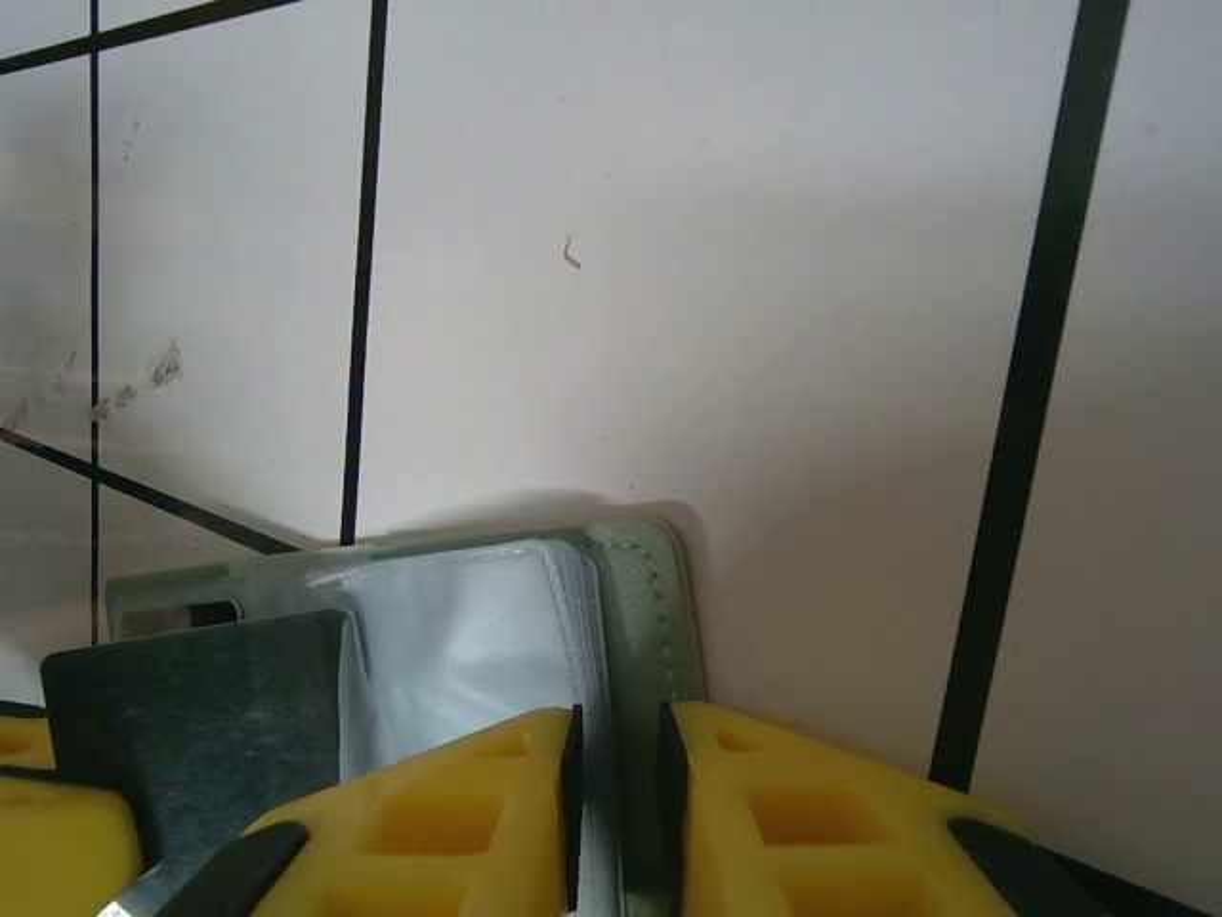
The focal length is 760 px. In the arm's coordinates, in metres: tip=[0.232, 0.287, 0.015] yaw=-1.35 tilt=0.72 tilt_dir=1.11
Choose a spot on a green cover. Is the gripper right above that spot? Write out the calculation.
Green cover: at (650, 574)
Where the gripper would land: (641, 736)
Offset right in the picture ≈ 0.000 m
Offset up in the picture ≈ 0.020 m
Picture right, in the arm's axes = (cos(yaw), sin(yaw)) = (cos(-1.35), sin(-1.35)) = (0.219, -0.976)
Picture up, in the arm's axes = (-sin(yaw), cos(yaw)) = (0.976, 0.219)
Move = offset right × picture right + offset up × picture up = 0.000 × (0.219, -0.976) + 0.020 × (0.976, 0.219) = (0.020, 0.004) m
New position = tip + move = (0.232, 0.287) + (0.020, 0.004) = (0.252, 0.291) m
Length of the move = √(0.020² + 0.004²) = 0.02040 m
Lined up (within 0.02 m)? 0.02040 ≥ 0.02, so no
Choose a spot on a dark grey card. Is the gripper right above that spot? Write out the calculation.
Dark grey card: at (201, 717)
Where the gripper would land: (641, 736)
Offset right in the picture ≈ -0.072 m
Offset up in the picture ≈ -0.005 m (measured parallel to the ground, though from here the point appears above the landing spot)
Picture right, in the arm's axes = (cos(yaw), sin(yaw)) = (cos(-1.35), sin(-1.35)) = (0.219, -0.976)
Picture up, in the arm's axes = (-sin(yaw), cos(yaw)) = (0.976, 0.219)
Move = offset right × picture right + offset up × picture up = -0.072 × (0.219, -0.976) + (-0.005) × (0.976, 0.219) = (-0.021, 0.069) m
New position = tip + move = (0.232, 0.287) + (-0.021, 0.069) = (0.211, 0.356) m
Length of the move = √((-0.021)² + 0.069²) = 0.072 m
Lined up (within 0.02 m)? 0.072 ≥ 0.02, so no
